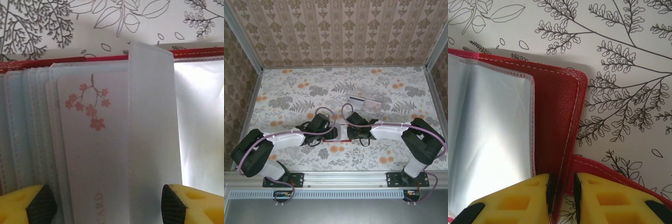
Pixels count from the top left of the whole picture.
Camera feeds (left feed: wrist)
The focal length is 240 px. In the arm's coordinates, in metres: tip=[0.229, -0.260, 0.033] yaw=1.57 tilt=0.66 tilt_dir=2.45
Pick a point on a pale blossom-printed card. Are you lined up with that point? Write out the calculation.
Pale blossom-printed card: pixel (94, 144)
Spot straight below the gripper: (100, 191)
Gap right in the picture ≈ -0.002 m
Gap up in the picture ≈ 0.020 m
Picture right, in the arm's axes = (cos(yaw), sin(yaw)) = (cos(1.57), sin(1.57)) = (0.001, 1.000)
Picture up, in the arm's axes = (-sin(yaw), cos(yaw)) = (-1.000, 0.001)
Move = gap right × picture right + gap up × picture up = -0.002 × (0.001, 1.000) + 0.020 × (-1.000, 0.001) = (-0.020, -0.002) m
Goal = tip + move = (0.229, -0.260) + (-0.020, -0.002) = (0.209, -0.262) m
Length of the move = √((-0.020)² + (-0.002)²) = 0.02010 m
Lined up (within 0.02 m)? 0.02010 ≥ 0.02, so no
